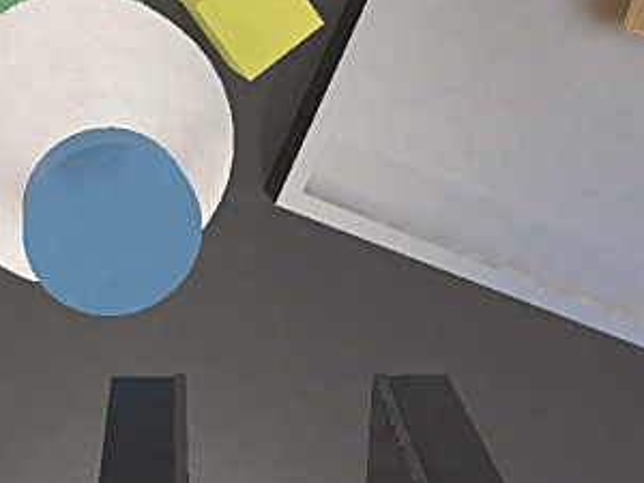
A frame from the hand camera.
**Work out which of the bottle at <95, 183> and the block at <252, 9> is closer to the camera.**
That's the bottle.

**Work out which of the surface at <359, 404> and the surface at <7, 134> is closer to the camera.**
That's the surface at <7, 134>.

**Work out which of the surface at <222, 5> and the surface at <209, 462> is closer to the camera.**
That's the surface at <222, 5>.

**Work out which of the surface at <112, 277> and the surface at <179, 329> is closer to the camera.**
That's the surface at <112, 277>.

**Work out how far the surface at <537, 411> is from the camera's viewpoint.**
Close to 18.1 inches.

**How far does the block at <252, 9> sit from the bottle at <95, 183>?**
Around 7.4 inches, point to point.

